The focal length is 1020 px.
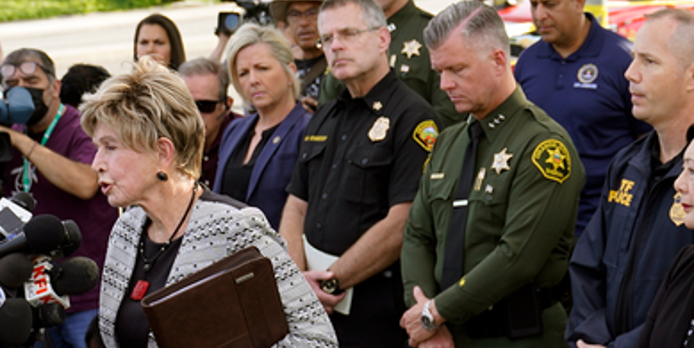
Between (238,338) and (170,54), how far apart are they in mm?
3767

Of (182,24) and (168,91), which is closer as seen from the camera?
(168,91)

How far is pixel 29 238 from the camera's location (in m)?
2.98

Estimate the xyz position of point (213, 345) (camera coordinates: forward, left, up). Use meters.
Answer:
(2.69, 0.35, -0.45)

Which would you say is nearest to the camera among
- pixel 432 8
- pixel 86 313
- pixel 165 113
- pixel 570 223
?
pixel 165 113

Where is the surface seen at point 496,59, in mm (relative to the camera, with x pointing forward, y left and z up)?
(3755, -555, 423)

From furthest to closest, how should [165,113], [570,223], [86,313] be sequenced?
[86,313], [570,223], [165,113]

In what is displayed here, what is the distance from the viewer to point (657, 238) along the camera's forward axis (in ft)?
10.1

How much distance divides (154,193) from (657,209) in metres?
1.53

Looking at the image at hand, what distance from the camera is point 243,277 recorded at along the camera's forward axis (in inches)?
104

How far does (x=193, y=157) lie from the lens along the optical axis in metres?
3.00

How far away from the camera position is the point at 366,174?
163 inches

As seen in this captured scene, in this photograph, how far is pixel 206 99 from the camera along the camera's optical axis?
207 inches

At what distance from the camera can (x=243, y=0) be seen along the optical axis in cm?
745

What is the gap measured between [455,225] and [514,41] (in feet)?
24.8

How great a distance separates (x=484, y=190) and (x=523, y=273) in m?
0.34

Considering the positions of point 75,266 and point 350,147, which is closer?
point 75,266

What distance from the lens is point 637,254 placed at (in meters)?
3.14

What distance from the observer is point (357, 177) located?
13.6ft

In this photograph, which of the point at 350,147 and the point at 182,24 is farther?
the point at 182,24

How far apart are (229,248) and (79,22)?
25668mm

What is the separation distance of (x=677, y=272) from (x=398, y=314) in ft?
5.18

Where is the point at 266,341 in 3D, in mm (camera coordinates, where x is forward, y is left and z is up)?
(2771, 217, -455)
